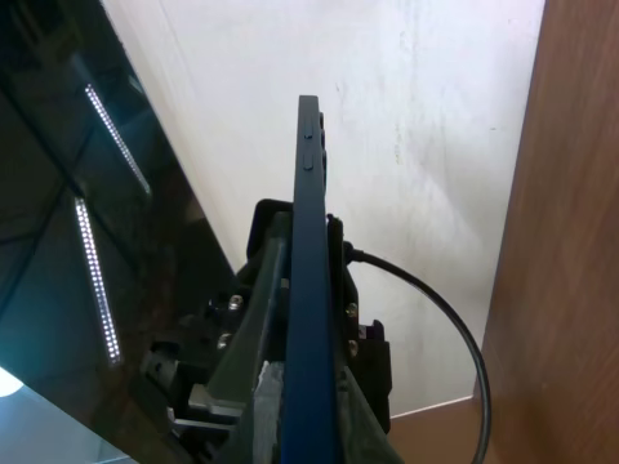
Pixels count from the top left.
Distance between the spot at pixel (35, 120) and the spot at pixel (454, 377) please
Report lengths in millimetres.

908

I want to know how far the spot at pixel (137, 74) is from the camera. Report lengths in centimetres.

38.1

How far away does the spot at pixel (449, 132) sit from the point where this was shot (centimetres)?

46.3

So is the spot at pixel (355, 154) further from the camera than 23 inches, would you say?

No.

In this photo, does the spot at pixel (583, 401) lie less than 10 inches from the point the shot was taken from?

No.

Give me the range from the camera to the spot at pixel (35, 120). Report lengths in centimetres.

66.2

